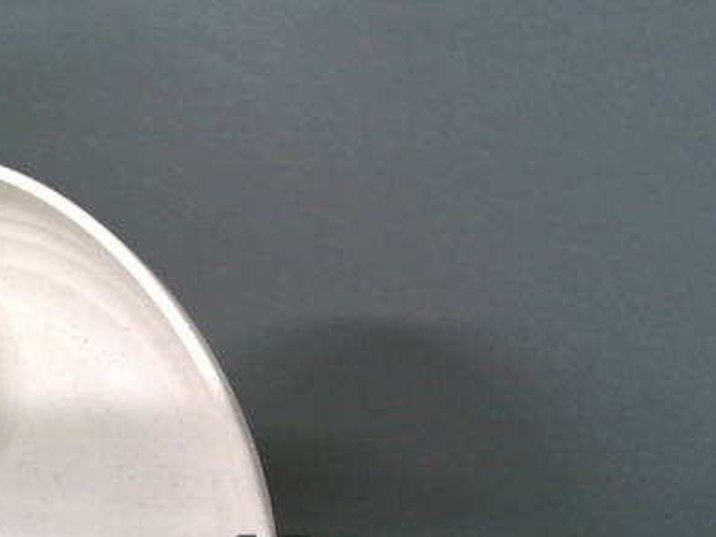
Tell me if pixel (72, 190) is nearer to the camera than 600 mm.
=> yes
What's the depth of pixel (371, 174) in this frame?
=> 315 mm
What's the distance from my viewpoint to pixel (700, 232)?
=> 290 mm
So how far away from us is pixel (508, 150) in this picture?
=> 303 mm
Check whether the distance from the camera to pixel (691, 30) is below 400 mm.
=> yes
